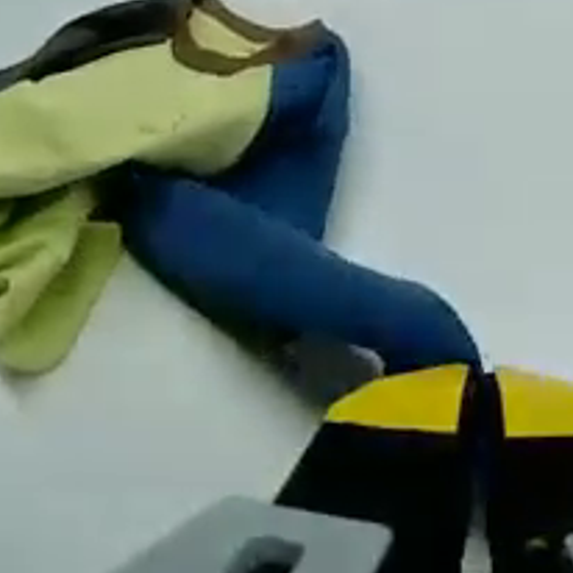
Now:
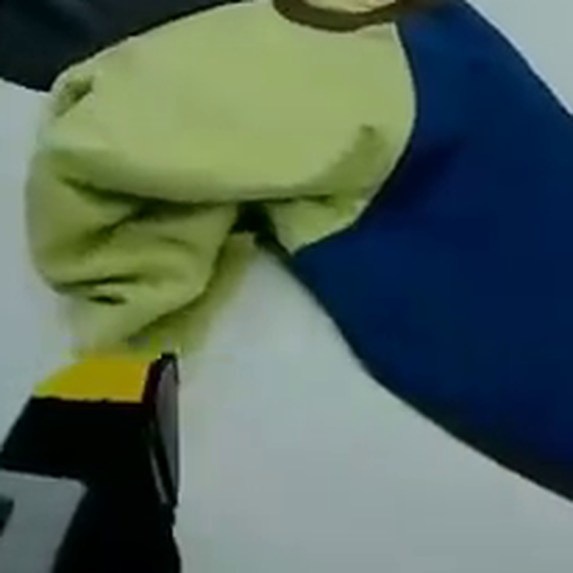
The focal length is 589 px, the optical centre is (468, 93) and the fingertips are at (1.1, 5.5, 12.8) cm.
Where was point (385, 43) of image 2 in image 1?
[262, 83]
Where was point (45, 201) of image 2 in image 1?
out of view
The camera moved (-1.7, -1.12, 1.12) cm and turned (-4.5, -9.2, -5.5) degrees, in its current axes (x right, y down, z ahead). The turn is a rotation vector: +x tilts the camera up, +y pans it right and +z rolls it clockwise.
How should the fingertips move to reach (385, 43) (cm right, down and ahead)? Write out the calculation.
In image 1: (262, 83)
Lens distortion: too large to triangulate
Estimated depth ≈ 33.4 cm
Right of the camera = (x - centre x) * depth / focal length = (385 - 468) * 33.4 / 589 = -4.7 cm
Down from the camera = (y - centre y) * depth / focal length = (43 - 93) * 33.4 / 589 = -2.8 cm
Offset = (right, down, depth) - fingertips = (-4.7, -2.8, 33.4) - (1.1, 5.5, 12.8) = (-5.8, -8.3, 20.6) cm
Between the fingers? no
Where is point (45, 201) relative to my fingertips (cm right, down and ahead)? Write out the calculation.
In image 1: out of view, so can't triangulate
Estimated depth ≈ 19.5 cm
Right of the camera ≈ -17.6 cm
Down from the camera ≈ 4.5 cm
Offset = (right, down, depth) - fingertips = (-17.6, 4.5, 19.5) - (1.1, 5.5, 12.8) = (-18.7, -1.0, 6.7) cm
Between the fingers? no
